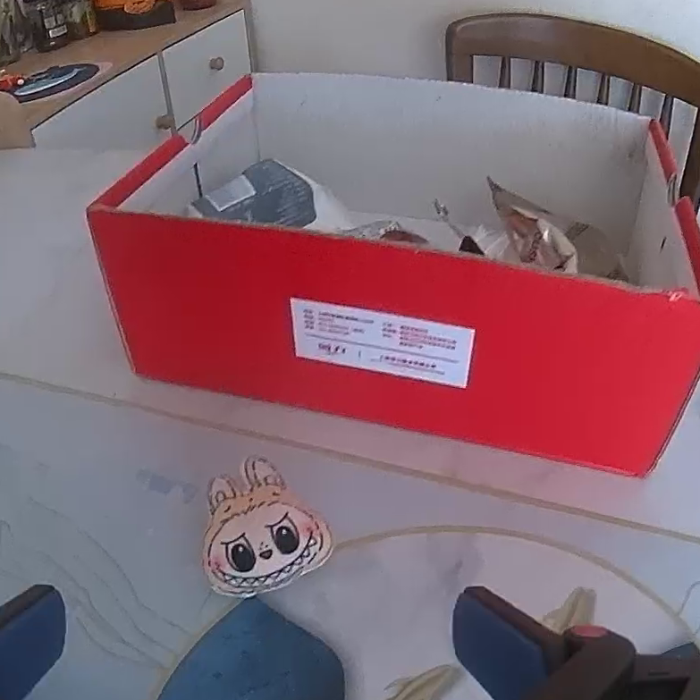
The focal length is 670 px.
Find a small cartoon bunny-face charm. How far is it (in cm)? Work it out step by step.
Position in the image: (265, 552)
Edges: (228, 476), (285, 584)
Apparent span = sqrt((285 - 228)**2 + (584 - 476)**2) = 122 px
Real span ~ 5.1 cm
Depth = focal length * real span / apparent span = 670 * 5.1 / 122 = 28.0 cm
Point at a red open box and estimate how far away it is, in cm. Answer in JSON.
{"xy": [402, 356], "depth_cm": 28.3}
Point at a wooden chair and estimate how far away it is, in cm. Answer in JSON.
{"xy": [591, 59], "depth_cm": 79.4}
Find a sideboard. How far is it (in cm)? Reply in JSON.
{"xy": [99, 69], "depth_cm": 74.6}
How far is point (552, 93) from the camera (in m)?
0.885
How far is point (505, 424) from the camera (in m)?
0.291
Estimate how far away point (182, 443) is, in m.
0.333
